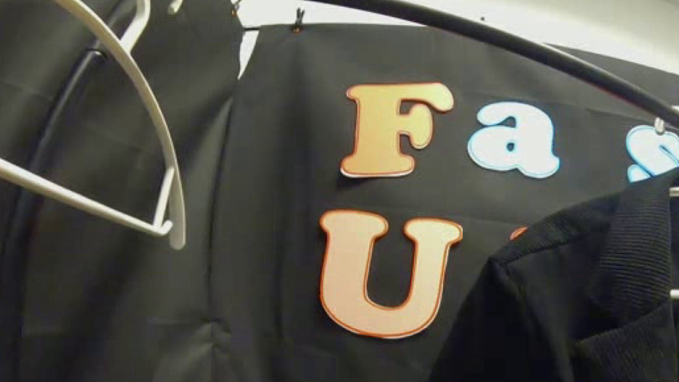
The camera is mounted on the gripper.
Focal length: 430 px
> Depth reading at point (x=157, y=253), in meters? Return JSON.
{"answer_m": 0.877}
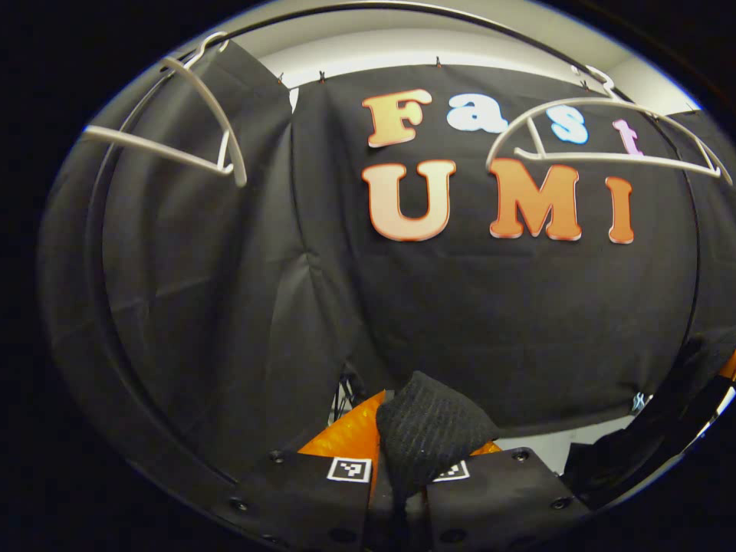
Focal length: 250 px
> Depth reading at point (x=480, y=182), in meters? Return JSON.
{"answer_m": 0.744}
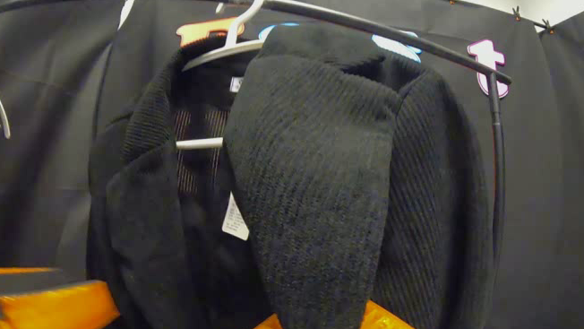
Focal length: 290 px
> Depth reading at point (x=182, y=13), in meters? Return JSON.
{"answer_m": 0.993}
